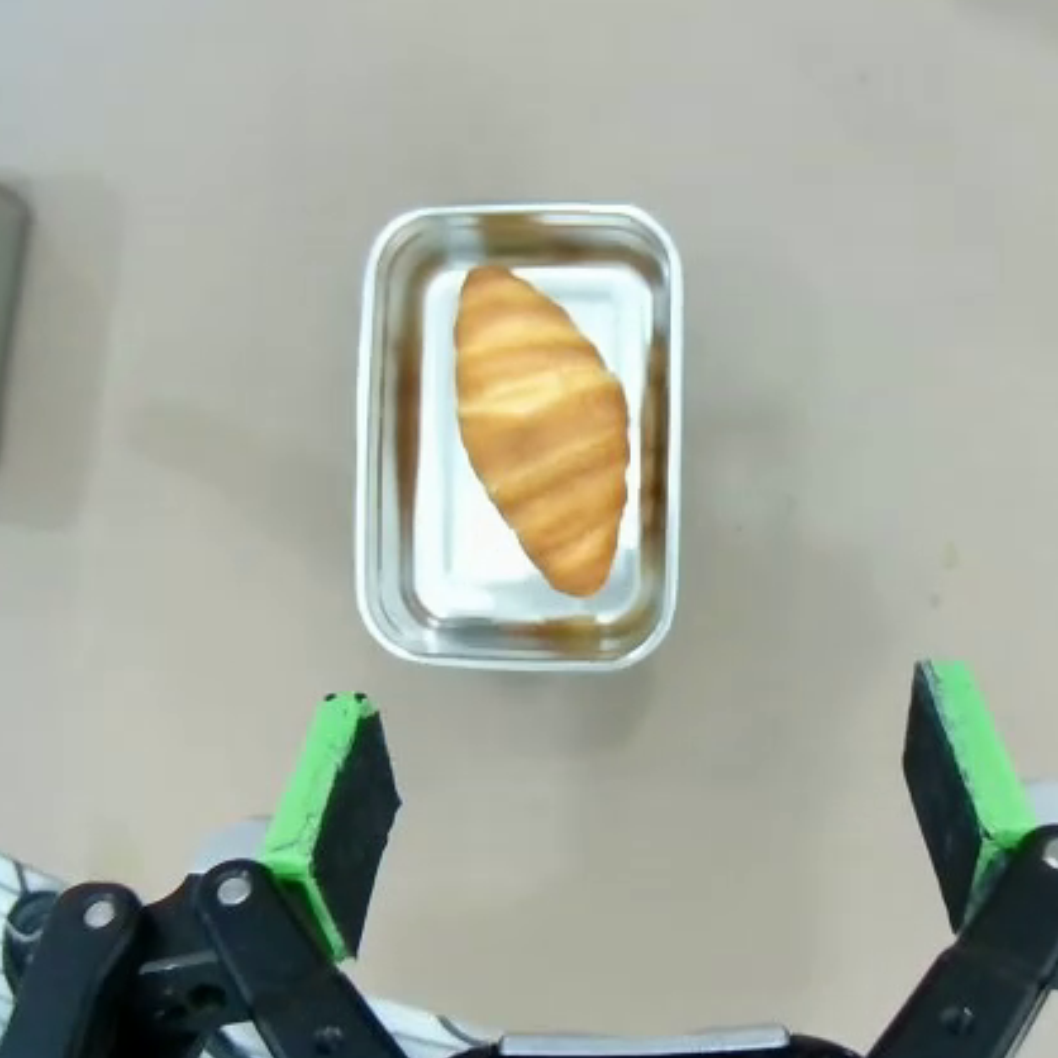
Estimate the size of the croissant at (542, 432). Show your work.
Actual size ≈ 12.5 cm
Edge pixels: (534, 289), (552, 584)
Size in pixels = √((552 − 534)² + (584 − 289)²) = 296 px
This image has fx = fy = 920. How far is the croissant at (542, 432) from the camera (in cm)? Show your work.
Distance = focal length × actual size / size in pixels = 920 × 12.5 / 296 = 38.9 cm
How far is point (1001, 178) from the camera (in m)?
0.408
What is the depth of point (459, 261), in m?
0.387
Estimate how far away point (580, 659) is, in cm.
37.5
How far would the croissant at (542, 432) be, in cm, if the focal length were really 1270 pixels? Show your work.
Distance = focal length × actual size / size in pixels = 1270 × 12.5 / 296 = 53.6 cm
